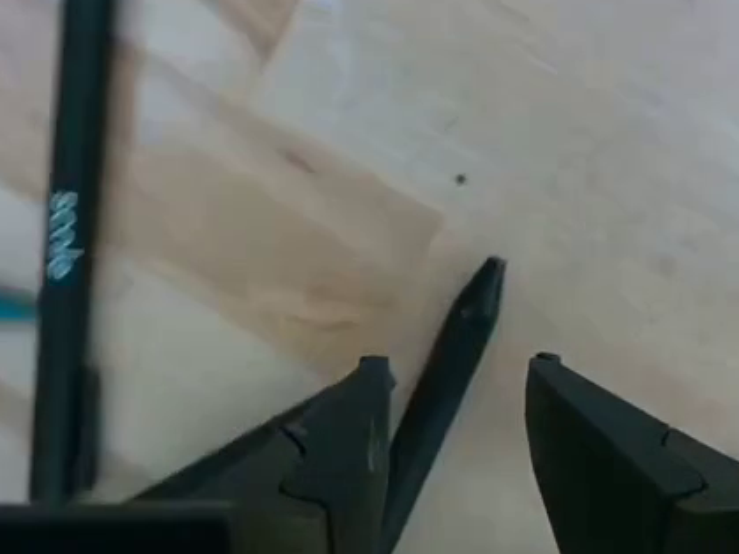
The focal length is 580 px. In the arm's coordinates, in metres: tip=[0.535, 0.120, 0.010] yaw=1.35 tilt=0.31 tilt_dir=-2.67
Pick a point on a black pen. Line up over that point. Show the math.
Black pen: pixel (455, 336)
Going straight down, the gripper lands at: (474, 375)
Gap right in the image ≈ -0.004 m
Gap up in the image ≈ 0.008 m
Image right, in the arm's axes = (cos(yaw), sin(yaw)) = (cos(1.35), sin(1.35)) = (0.219, 0.976)
Image up, in the arm's axes = (-sin(yaw), cos(yaw)) = (-0.976, 0.219)
Move = gap right * image right + gap up * image up = -0.004 * (0.219, 0.976) + 0.008 * (-0.976, 0.219) = (-0.009, -0.002) m
Target = tip + move = (0.535, 0.120) + (-0.009, -0.002) = (0.526, 0.118) m
Length of the move = sqrt((-0.009)^2 + (-0.002)^2) = 0.009 m
Lined up before moving (within 0.02 m)? 0.009 < 0.02, so yes
